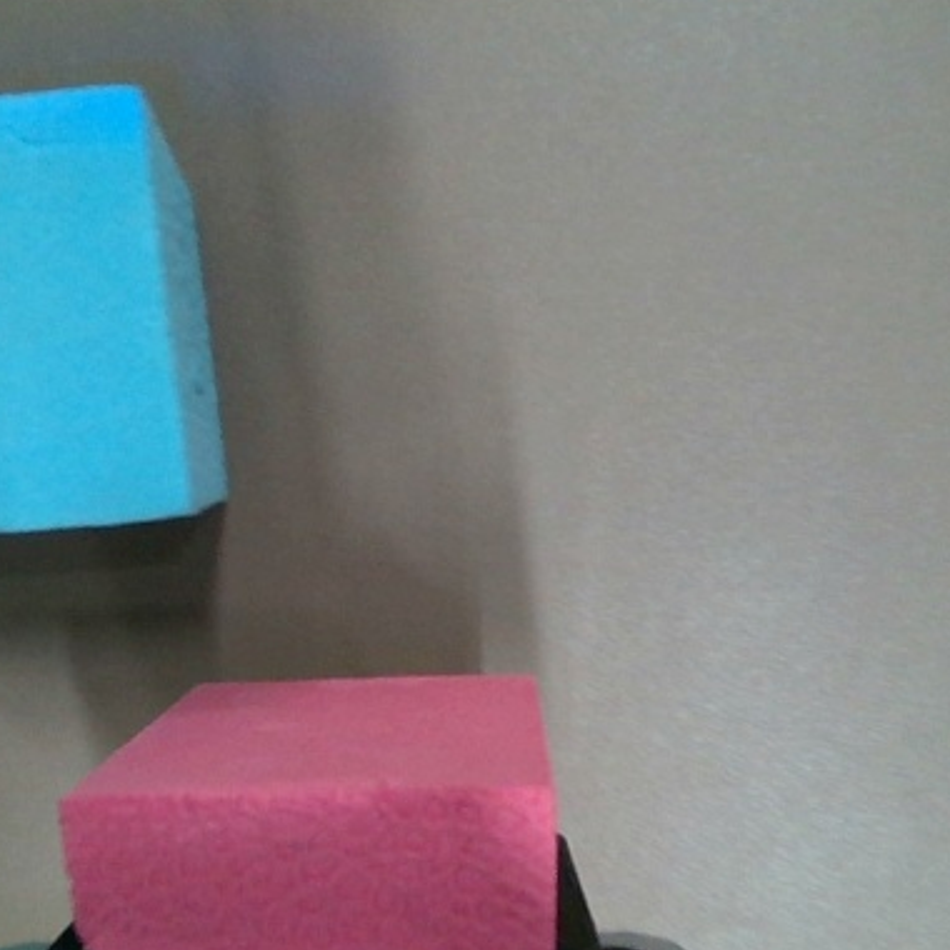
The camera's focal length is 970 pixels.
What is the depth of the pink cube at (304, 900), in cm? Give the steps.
Physical span ≈ 5.7 cm
Edges: (73, 900), (553, 900)
Span in the image = 553 − 73 = 480 px
Depth = focal length × physical span ÷ span in the image = 970 × 5.7 ÷ 480 = 11.5 cm
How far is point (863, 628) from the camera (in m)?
0.190
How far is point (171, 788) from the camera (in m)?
0.115
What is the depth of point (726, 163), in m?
0.182
